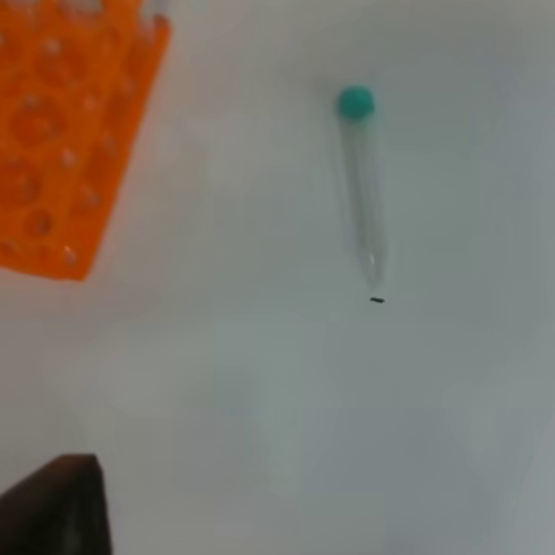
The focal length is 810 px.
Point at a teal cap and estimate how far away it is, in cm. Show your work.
Position in the image: (356, 106)
Edges: (337, 103), (375, 103)
Span in pixels = 375 - 337 = 38 px
Physical span ≈ 2.2 cm
Depth = focal length · physical span / span in pixels = 810 · 2.2 / 38 = 46.9 cm
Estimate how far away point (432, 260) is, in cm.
45.4
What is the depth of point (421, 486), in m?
0.414
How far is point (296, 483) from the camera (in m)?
0.413
